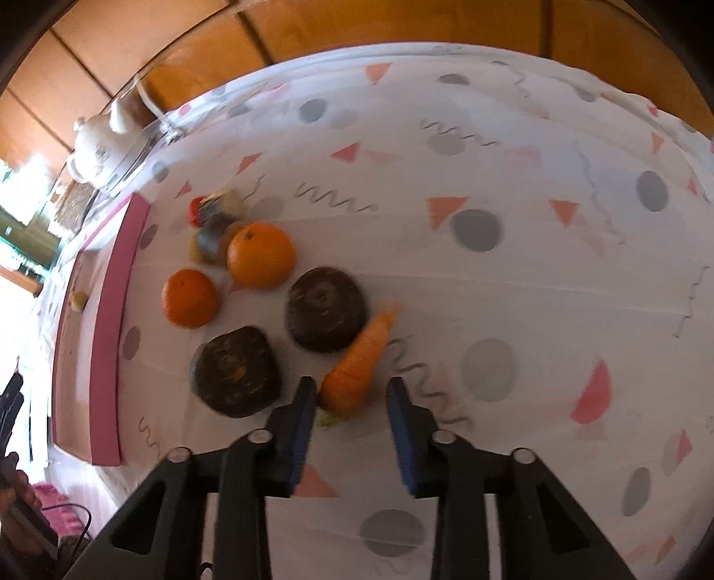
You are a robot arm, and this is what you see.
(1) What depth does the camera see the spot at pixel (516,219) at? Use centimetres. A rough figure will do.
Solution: The depth is 14 cm.
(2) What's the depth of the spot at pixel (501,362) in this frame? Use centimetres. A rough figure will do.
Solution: Approximately 12 cm.
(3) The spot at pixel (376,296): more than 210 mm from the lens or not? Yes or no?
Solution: No.
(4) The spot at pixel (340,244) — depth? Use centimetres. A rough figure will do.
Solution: Its depth is about 16 cm.
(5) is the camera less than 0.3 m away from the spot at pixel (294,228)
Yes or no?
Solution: Yes.
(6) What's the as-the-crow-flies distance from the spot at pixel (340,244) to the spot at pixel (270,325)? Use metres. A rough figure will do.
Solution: Somewhere around 0.06 m.
